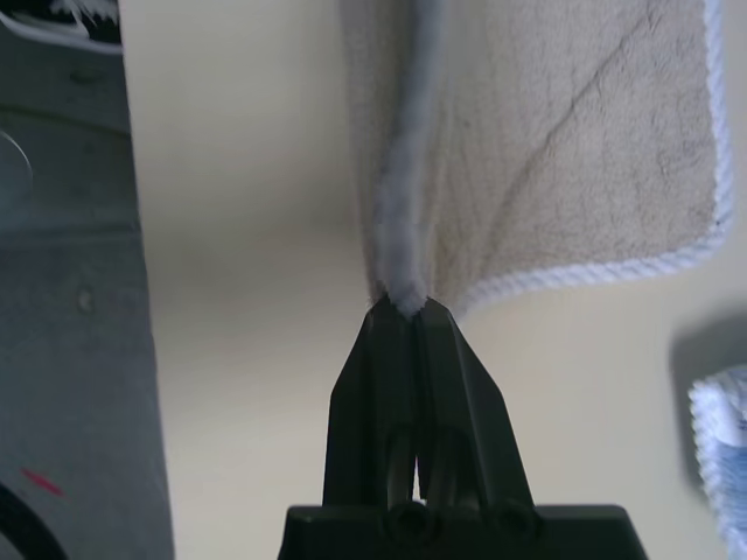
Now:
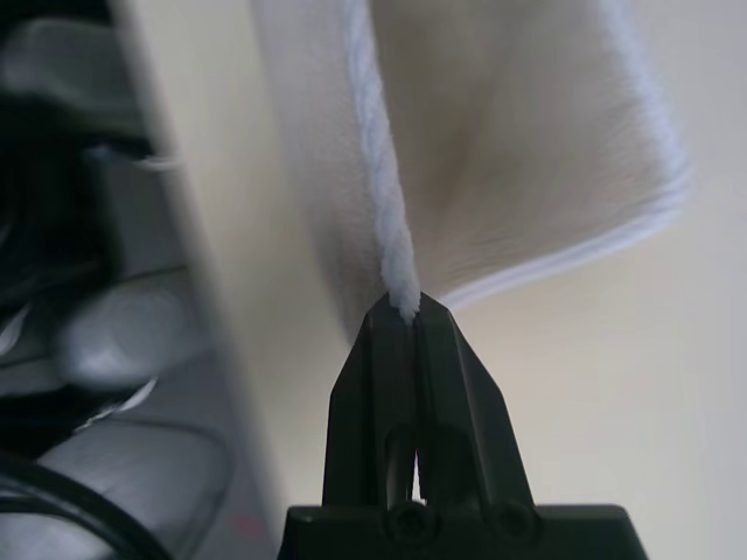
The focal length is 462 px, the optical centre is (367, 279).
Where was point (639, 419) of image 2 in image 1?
[582, 407]
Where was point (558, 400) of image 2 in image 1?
[513, 375]
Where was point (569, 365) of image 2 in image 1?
[532, 340]
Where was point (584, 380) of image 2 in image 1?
[543, 359]
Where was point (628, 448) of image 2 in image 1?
[565, 435]
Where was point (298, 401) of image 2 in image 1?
[218, 325]
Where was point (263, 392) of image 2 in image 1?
[173, 306]
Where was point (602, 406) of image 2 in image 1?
[553, 388]
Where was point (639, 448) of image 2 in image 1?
[575, 437]
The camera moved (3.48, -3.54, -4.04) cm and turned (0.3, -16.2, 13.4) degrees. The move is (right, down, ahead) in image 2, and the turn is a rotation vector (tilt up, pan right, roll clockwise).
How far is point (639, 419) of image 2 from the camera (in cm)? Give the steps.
Same point in image 1: (582, 407)
Lens distortion: small
Corrected for the turn = (582, 407) rotated by (-0.3, 16.2, -13.4) degrees = (803, 355)
Shift in x = 803 - 639 = 164 px
Pixels from centre = 803 - 367 = 436 px
Depth = (focal length × move right - pixels from centre × move ahead) / shift = (462 × 3.48 - 436 × (-4.04)) / 164 = (1607.76 - (-1761.44)) / 164 = 3369.2 / 164 = 20.5 cm
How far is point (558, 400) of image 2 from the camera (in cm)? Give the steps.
Same point in image 1: (513, 375)
Lens distortion: small
Corrected for the turn = (513, 375) rotated by (-0.3, 16.2, -13.4) degrees = (698, 334)
Shift in x = 698 - 558 = 140 px
Pixels from centre = 698 - 367 = 331 px
Depth = (focal length × move right - pixels from centre × move ahead) / shift = (462 × 3.48 - 331 × (-4.04)) / 140 = (1607.76 - (-1337.24)) / 140 = 2945 / 140 = 21.0 cm
